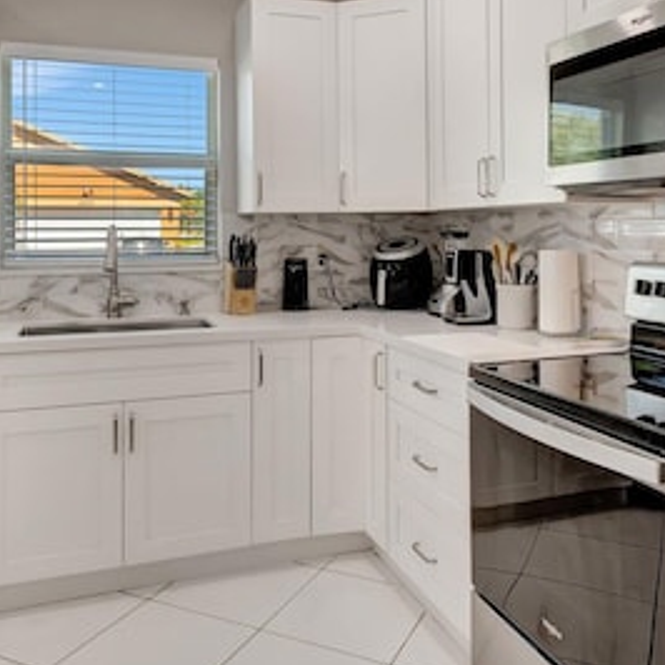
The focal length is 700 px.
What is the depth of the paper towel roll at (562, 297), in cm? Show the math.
Edge pixels: (559, 248), (560, 336)
Physical size ≈ 29.9 cm
Size in pixels = √((560 - 559)² + (336 - 248)²) = 88 px
Distance = focal length · physical size / size in pixels = 700 · 29.9 / 88 = 237.8 cm
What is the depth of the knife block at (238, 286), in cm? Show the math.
Edge pixels: (239, 266), (239, 315)
Physical size ≈ 22.1 cm
Size in pixels = 315 - 266 = 49 px
Distance = focal length · physical size / size in pixels = 700 · 22.1 / 49 = 315.7 cm
